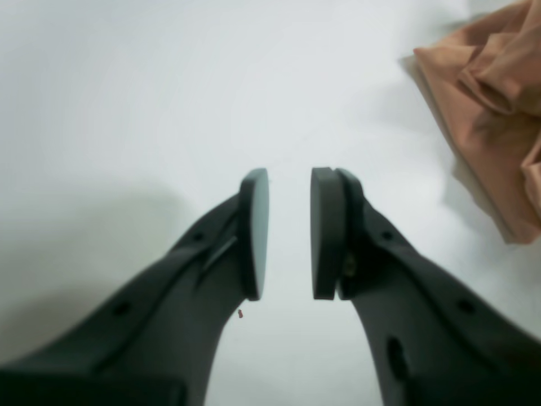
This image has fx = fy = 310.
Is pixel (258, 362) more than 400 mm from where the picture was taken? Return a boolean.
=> false
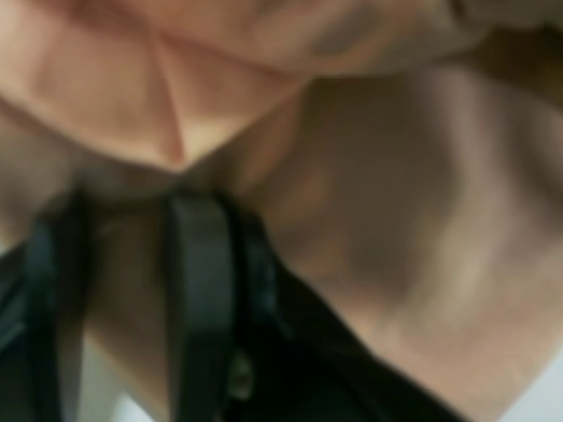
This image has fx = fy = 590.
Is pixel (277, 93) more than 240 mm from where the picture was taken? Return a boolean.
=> false
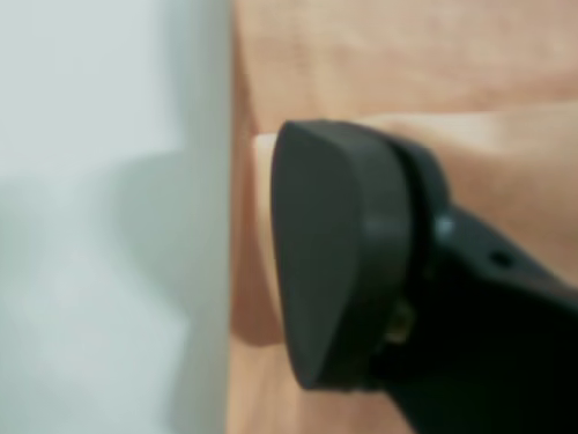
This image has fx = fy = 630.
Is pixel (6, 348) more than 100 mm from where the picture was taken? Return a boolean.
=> true
